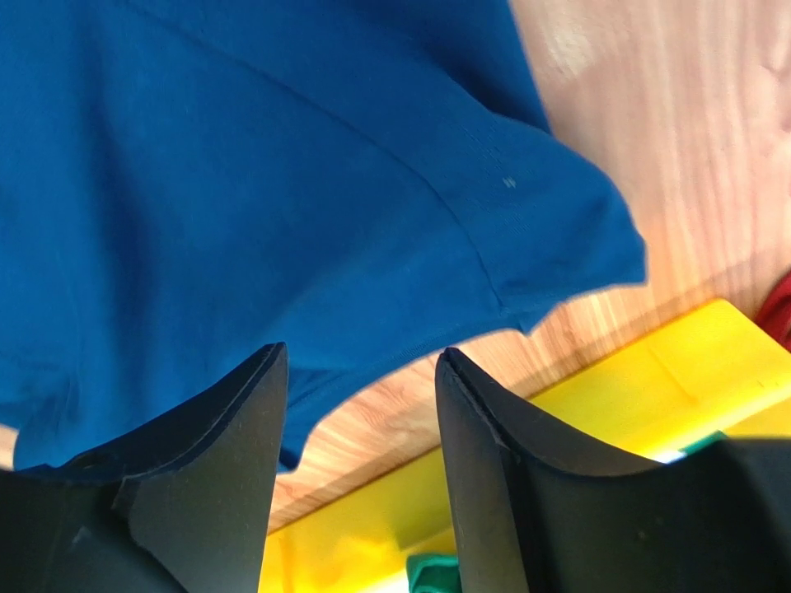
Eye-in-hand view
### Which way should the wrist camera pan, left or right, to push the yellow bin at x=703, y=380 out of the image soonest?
left

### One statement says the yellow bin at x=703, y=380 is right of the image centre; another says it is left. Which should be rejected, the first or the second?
the second

